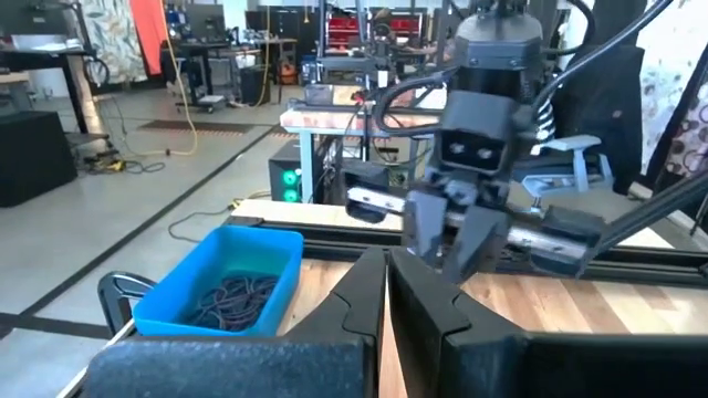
1. Distance, point 280,95 to point 115,135 (m)? Answer in a sentence.
That's roughly 2.39 metres.
2. Am I right that point 228,91 is closer to the camera than point 152,253, or not? Write 1 for yes and 0 for no.
0
3. Camera-to-point 558,175 range (m)? Tell me briefly.
1.90 metres from the camera.
4. distance from point 228,91 to point 152,253 (m)? Answer in a sentence.
It comes to 4.06 metres.
5. Next, the distance between point 199,21 and point 250,77. I need it in m. Answer in a sentence.
I get 0.97 metres.
6. Depth order question: does point 115,135 come after point 199,21 going away from the camera? Write 1 for yes and 0 for no.
0
